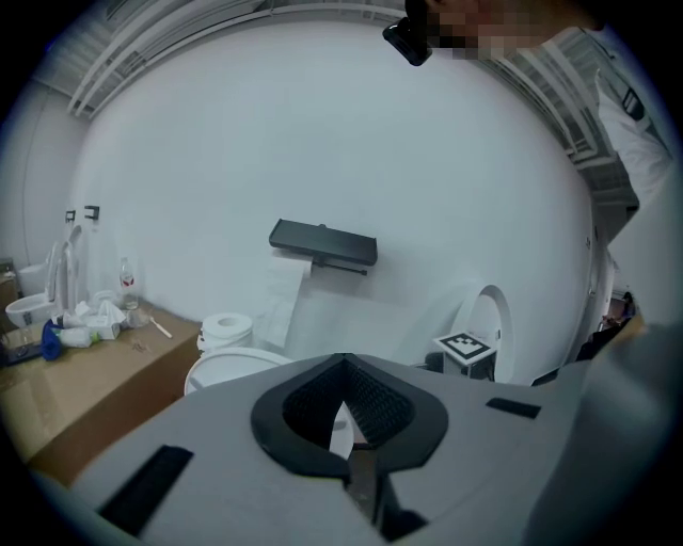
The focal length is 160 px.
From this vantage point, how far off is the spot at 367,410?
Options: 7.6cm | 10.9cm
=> 7.6cm
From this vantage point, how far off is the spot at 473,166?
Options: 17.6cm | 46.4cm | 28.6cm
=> 46.4cm
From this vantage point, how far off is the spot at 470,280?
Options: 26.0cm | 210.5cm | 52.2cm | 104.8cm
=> 52.2cm
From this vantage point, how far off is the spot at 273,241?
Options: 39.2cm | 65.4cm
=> 39.2cm
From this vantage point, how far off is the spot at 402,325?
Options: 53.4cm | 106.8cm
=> 53.4cm
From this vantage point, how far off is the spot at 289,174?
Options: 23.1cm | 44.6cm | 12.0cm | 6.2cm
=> 44.6cm
